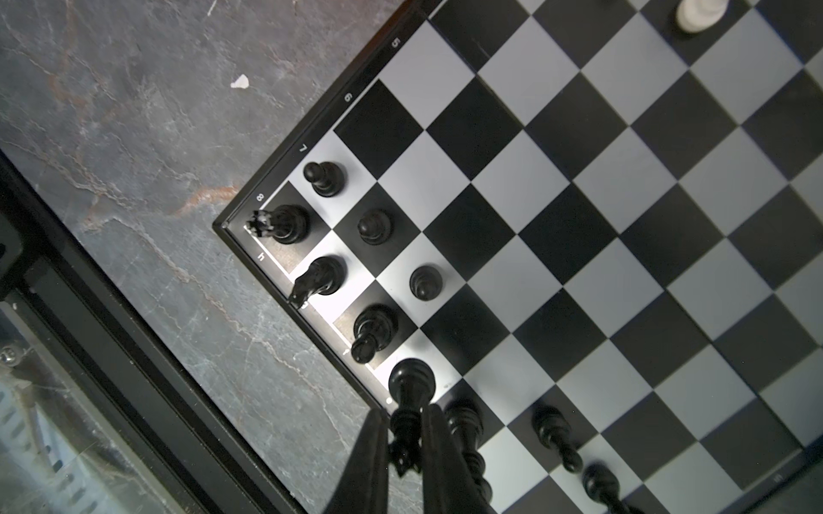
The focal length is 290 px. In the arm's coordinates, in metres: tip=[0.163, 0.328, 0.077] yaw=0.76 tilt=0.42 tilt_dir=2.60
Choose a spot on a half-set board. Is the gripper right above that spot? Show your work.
Half-set board: at (624, 223)
Where the gripper would land: (398, 419)
Error right in the picture ~ 0.097 m
Error up in the picture ~ 0.060 m
Picture right, in the arm's axes = (cos(yaw), sin(yaw)) = (cos(0.76), sin(0.76)) = (0.725, 0.689)
Picture up, in the arm's axes = (-sin(yaw), cos(yaw)) = (-0.689, 0.725)
Move = error right * picture right + error up * picture up = 0.097 * (0.725, 0.689) + 0.060 * (-0.689, 0.725) = (0.029, 0.110) m
Goal = tip + move = (0.163, 0.328) + (0.029, 0.110) = (0.192, 0.438) m
Distance to move = sqrt(0.029**2 + 0.110**2) = 0.114 m
Lined up (within 0.02 m)? 0.114 >= 0.02, so no
